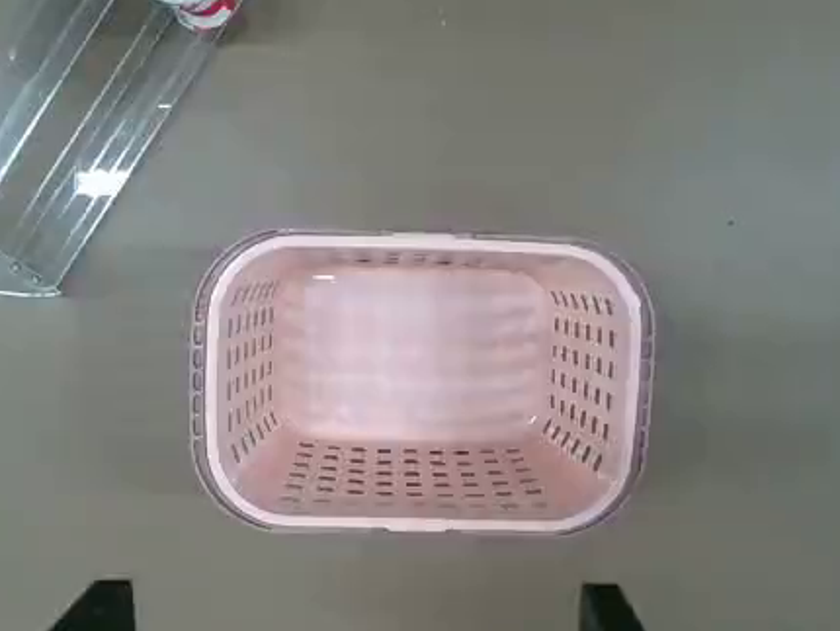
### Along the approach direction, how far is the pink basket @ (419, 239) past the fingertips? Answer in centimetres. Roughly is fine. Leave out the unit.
35

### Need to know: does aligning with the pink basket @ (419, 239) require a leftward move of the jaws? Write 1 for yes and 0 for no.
0

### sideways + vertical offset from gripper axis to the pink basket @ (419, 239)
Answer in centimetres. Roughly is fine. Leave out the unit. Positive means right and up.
(1, 8)

